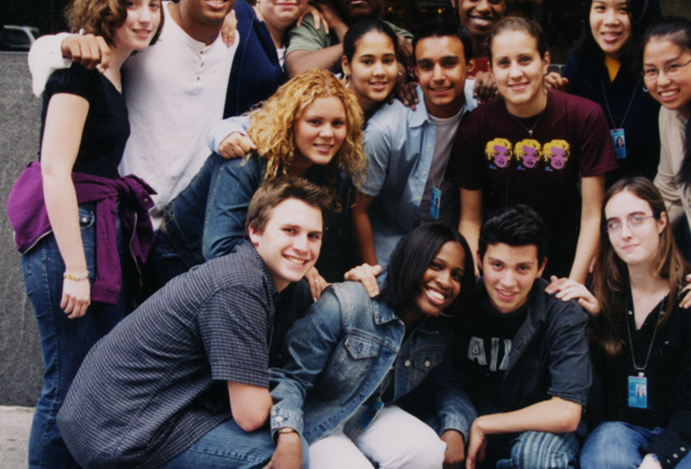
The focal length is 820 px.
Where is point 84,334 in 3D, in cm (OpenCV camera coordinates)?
(-91, 35, 291)

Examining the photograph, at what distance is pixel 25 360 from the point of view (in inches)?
164

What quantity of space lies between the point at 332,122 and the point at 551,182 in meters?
0.92

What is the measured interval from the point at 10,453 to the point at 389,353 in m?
1.92

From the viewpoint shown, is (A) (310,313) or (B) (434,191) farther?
(B) (434,191)

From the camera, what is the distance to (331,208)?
304 centimetres

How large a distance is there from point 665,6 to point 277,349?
3.79 meters

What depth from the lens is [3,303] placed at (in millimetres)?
4158

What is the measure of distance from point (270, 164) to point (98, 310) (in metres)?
0.80

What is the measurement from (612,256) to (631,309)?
0.71 ft

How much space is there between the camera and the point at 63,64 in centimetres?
276

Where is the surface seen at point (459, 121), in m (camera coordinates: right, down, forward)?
(0.48, -0.48, 3.47)

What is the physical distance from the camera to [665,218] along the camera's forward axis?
2.99 meters

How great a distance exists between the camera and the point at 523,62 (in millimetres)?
3149

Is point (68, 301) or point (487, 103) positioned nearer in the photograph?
point (68, 301)

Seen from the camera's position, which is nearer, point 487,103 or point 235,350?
point 235,350

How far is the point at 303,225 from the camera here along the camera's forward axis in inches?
107

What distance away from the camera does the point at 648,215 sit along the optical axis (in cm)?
294

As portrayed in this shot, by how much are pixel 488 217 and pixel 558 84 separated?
0.74 m

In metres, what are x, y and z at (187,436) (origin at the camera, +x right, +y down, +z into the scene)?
(-0.50, 0.64, 2.62)

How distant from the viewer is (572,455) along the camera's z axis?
286cm
